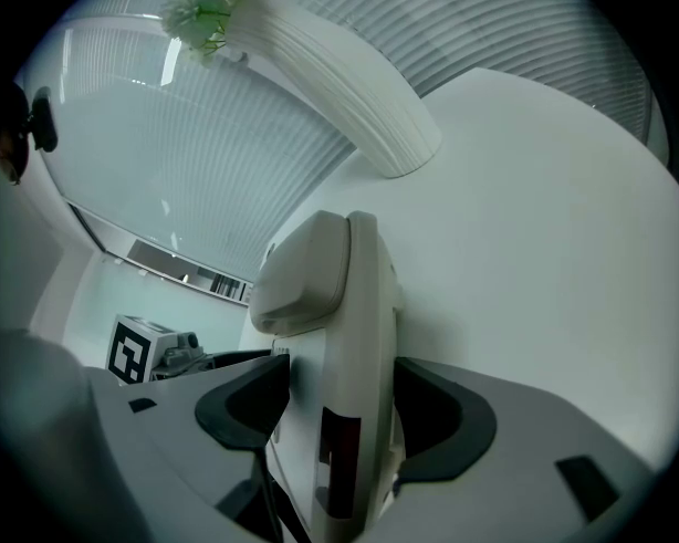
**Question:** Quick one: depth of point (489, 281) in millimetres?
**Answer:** It's roughly 72 millimetres from the lens.

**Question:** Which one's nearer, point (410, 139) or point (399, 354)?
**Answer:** Point (399, 354) is nearer.

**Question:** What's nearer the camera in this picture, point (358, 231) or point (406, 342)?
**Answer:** I'd say point (358, 231).

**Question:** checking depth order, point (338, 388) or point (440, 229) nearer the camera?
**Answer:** Point (338, 388), by the look of it.

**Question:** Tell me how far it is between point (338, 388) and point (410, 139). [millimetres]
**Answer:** They're about 190 millimetres apart.

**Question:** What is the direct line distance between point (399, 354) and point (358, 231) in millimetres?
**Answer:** roughly 82 millimetres

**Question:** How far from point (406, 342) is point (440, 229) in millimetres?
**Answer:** Straight line: 81 millimetres.

